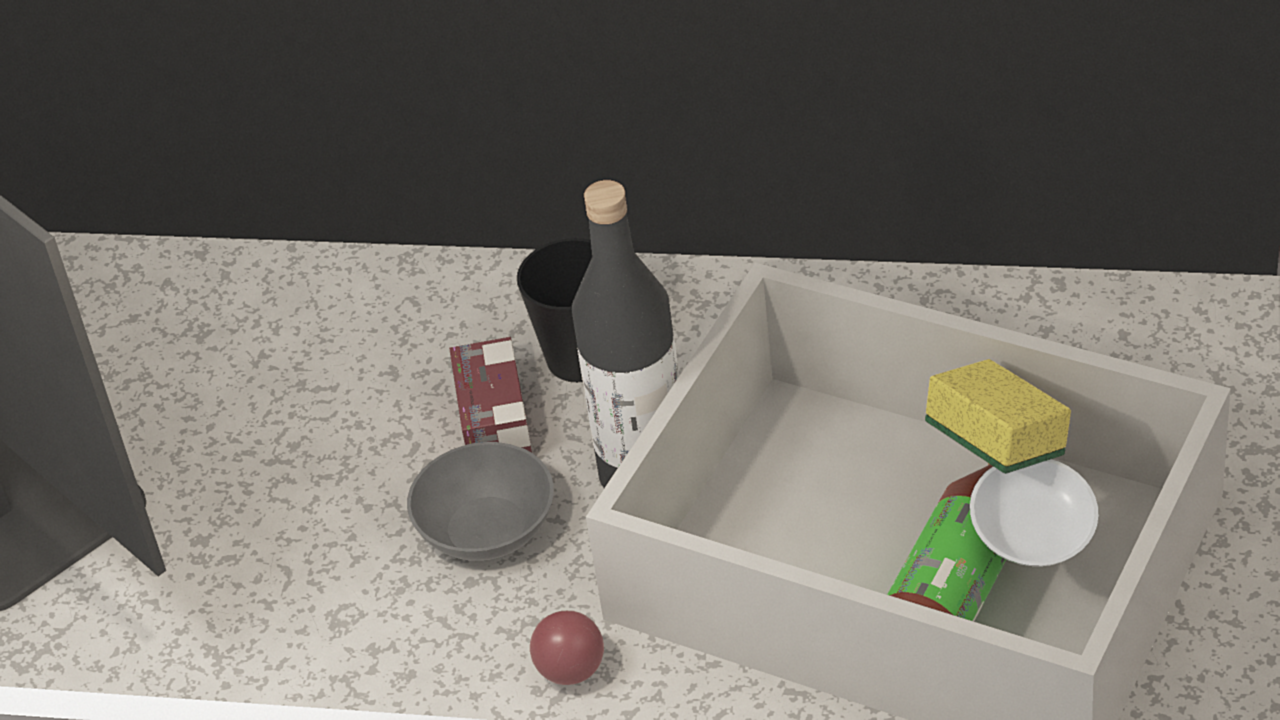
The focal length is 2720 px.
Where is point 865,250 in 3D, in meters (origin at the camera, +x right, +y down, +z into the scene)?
(0.222, -0.108, 2.681)

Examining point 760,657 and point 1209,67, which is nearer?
point 760,657

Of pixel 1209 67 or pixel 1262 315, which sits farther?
pixel 1209 67

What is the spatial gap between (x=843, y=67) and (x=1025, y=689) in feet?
2.554

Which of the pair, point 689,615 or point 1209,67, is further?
point 1209,67

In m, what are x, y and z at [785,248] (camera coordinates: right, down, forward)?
(0.144, -0.110, 2.696)

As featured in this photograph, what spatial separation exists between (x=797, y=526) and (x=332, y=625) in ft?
1.237

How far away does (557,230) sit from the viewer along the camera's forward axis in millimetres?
2728

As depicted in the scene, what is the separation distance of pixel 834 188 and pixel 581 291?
599mm

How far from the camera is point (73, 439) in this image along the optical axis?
2.015m

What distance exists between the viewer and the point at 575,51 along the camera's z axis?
2.560 meters

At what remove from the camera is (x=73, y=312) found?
1859 millimetres

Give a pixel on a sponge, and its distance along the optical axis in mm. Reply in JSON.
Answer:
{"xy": [997, 416], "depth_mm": 2052}

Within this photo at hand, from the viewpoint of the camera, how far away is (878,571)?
213.0cm

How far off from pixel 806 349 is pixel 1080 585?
1.016 ft

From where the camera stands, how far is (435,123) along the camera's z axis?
2.652 metres

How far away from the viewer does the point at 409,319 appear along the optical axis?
2.394 metres

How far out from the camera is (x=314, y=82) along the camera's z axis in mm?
2640

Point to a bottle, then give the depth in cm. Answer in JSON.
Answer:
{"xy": [620, 333], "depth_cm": 207.9}
